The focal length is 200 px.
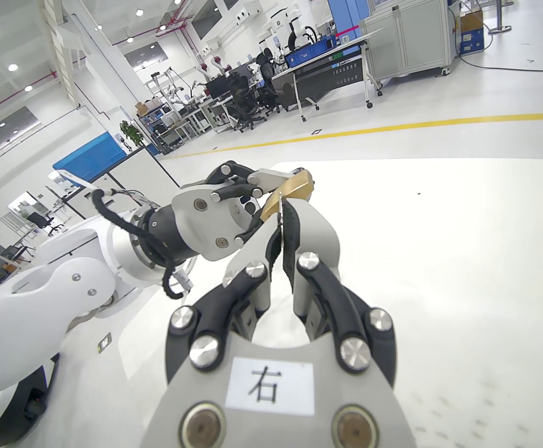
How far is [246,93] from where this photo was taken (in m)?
3.713

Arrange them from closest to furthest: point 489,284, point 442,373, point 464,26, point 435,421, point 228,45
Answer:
point 435,421
point 442,373
point 489,284
point 464,26
point 228,45

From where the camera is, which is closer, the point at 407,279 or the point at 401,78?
the point at 407,279

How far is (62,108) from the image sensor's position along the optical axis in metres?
4.192

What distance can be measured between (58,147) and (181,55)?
383.2cm

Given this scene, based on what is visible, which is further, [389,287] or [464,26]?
[464,26]

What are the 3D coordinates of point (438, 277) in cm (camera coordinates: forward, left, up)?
(22.6, -18.4, -7.3)

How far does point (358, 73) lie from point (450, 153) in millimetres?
1637

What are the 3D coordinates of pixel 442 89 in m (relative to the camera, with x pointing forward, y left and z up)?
(1.858, -1.575, 1.181)

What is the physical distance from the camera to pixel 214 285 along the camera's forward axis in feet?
1.263

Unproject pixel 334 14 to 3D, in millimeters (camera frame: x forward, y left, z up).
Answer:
(4308, -1280, 4449)

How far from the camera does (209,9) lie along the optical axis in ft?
16.359

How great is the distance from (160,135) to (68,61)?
2.164m

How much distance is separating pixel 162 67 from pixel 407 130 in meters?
6.331

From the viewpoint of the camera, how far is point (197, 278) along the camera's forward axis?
1.385 ft

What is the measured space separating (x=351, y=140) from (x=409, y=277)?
195.5 cm

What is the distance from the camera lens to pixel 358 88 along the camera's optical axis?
2.879 metres

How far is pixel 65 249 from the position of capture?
156mm

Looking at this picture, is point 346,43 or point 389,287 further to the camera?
point 346,43

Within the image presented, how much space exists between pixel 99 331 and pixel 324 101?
12.692ft

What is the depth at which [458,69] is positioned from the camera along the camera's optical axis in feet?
6.591

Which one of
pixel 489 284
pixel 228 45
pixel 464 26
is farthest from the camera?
pixel 228 45

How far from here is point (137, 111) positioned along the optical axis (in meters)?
4.374
